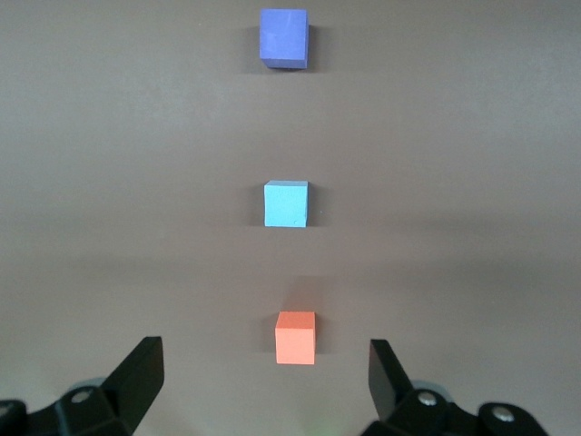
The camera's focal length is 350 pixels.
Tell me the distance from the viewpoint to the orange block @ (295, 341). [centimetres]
~55 cm.
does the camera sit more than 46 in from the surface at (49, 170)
No.
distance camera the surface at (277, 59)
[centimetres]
~46 cm.
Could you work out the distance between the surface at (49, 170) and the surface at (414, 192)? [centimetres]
~60 cm.
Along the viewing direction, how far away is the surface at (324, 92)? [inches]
~20 in.
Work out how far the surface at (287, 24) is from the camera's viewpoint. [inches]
~18 in.
